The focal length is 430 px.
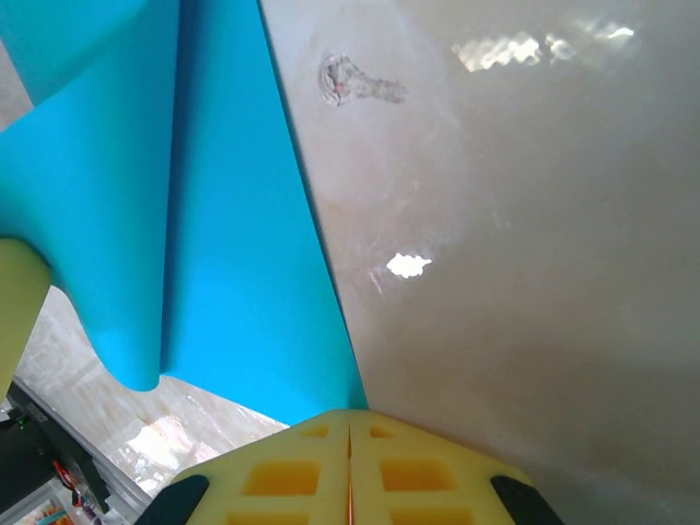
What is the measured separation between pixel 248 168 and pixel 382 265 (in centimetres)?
2.9

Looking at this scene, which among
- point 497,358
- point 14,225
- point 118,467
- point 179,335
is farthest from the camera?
point 118,467

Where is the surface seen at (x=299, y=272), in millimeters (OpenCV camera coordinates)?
(-9, 1, 79)

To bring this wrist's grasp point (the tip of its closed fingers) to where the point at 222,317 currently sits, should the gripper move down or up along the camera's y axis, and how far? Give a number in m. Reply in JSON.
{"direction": "up", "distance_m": 0.023}

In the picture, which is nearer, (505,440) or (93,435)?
(505,440)

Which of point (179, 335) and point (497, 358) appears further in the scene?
point (179, 335)

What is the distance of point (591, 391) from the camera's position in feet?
0.181

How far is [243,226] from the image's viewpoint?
3.21 inches

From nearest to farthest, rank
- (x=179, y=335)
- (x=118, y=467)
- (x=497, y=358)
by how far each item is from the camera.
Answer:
1. (x=497, y=358)
2. (x=179, y=335)
3. (x=118, y=467)

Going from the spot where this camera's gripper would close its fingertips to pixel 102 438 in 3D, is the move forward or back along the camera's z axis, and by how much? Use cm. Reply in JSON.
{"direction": "forward", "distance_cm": 18.0}

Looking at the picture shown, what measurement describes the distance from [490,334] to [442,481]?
2.6 cm

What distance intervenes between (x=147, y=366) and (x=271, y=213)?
2.93 inches

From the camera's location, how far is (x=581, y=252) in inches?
1.93

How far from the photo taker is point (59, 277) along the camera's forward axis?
101 millimetres

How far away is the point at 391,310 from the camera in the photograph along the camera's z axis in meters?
0.071

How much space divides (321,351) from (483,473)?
3.6 cm

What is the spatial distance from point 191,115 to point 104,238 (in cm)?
3.2

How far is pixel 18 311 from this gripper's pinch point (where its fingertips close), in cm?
7.8

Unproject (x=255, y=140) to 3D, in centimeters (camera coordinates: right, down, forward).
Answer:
(-1.6, -2.1, 7.0)

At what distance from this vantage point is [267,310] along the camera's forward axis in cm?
9.0

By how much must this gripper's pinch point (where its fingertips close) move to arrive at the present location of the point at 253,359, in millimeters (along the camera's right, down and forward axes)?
(-24, -13, 10)

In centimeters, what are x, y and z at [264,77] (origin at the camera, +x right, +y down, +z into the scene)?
(-1.3, -2.9, 6.4)

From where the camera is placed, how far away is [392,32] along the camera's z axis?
5.2 cm

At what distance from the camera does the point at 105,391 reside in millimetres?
215

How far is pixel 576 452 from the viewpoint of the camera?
0.060m

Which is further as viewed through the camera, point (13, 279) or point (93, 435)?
point (93, 435)

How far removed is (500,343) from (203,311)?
0.241 ft
